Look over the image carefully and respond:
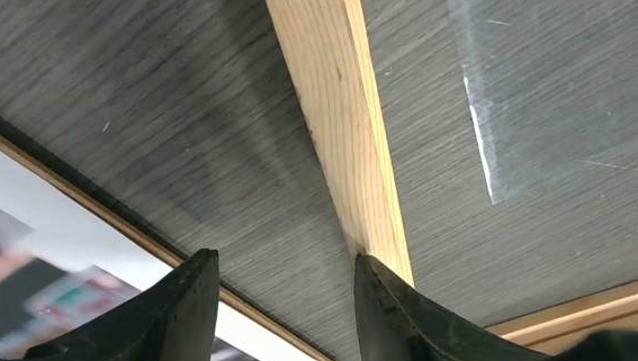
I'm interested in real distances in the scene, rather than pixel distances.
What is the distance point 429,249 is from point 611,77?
0.083 m

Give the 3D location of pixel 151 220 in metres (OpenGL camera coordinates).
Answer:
(-0.052, -0.013, -0.149)

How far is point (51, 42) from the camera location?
4.18 inches

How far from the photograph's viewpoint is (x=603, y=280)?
0.783ft

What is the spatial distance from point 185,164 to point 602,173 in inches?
5.81

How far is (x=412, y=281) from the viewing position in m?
0.190

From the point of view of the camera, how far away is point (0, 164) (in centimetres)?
12.1

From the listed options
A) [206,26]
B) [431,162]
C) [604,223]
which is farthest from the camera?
[604,223]

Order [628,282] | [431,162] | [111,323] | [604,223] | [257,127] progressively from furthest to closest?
1. [628,282]
2. [604,223]
3. [431,162]
4. [257,127]
5. [111,323]

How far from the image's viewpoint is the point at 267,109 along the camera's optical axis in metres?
0.131

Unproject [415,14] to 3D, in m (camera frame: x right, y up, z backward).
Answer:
(0.024, 0.041, -0.122)

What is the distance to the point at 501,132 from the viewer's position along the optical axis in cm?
15.6

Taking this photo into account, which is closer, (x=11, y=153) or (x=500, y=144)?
(x=11, y=153)

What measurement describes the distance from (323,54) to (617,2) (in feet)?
0.280

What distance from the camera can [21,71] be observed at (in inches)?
4.29

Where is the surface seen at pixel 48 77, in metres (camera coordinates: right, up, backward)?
(-0.063, 0.024, -0.111)

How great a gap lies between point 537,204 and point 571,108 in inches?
1.70

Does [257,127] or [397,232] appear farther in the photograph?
[397,232]

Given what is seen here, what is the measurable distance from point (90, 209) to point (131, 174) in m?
0.016

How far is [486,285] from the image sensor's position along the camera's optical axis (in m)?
0.218

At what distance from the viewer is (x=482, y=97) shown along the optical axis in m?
0.144

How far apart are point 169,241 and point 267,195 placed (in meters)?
0.036

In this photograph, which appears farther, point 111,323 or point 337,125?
point 337,125
